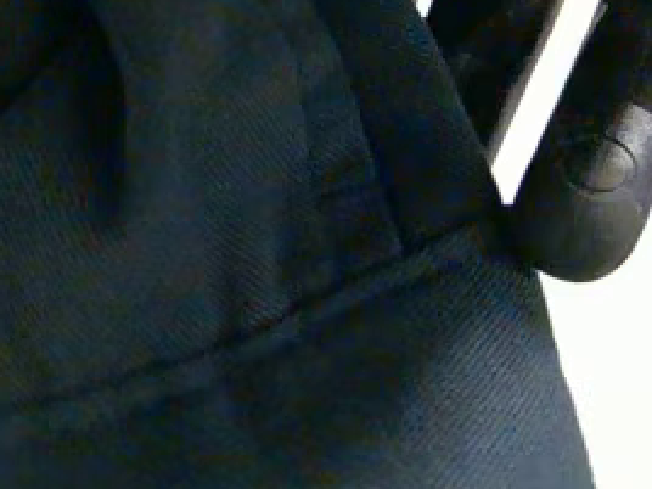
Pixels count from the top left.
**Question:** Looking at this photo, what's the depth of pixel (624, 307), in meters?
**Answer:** 0.640

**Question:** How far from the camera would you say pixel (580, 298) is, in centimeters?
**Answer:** 64.3

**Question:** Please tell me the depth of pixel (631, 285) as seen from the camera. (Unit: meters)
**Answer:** 0.640

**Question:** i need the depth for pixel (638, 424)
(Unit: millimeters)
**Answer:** 623

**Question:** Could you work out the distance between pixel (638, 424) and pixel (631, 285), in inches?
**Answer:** 3.5

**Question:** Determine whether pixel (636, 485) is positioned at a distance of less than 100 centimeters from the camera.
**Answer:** Yep.

